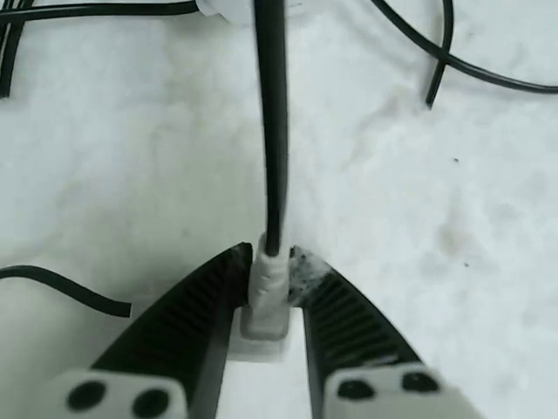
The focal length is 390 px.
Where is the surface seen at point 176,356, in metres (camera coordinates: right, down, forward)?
(-0.024, 0.031, 0.085)

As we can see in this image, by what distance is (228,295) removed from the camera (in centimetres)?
11.2

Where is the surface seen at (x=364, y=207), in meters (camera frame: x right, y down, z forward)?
(0.027, -0.001, 0.138)

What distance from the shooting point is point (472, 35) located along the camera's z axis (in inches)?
5.59

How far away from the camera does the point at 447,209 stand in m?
0.14

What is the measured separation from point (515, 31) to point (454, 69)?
27 mm

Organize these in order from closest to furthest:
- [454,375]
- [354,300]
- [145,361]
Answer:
[145,361] < [354,300] < [454,375]

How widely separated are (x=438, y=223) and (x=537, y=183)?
3.8 cm

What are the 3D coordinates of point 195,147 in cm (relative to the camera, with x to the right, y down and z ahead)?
(-3.3, -2.2, 14.1)

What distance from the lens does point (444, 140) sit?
0.456ft

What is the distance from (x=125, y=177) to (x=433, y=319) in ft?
0.39

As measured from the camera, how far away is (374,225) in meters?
0.14

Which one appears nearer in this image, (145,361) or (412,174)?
(145,361)

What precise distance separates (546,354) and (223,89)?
0.474 ft

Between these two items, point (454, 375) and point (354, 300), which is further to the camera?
point (454, 375)

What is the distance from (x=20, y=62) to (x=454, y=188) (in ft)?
0.54

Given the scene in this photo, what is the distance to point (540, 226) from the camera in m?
0.14

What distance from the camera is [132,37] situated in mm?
144

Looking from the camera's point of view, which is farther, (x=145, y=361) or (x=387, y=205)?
(x=387, y=205)

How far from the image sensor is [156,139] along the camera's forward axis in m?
0.14

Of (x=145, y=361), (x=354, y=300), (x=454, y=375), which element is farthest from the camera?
(x=454, y=375)

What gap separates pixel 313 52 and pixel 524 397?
0.14 meters

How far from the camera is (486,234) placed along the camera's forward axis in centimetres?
13.6
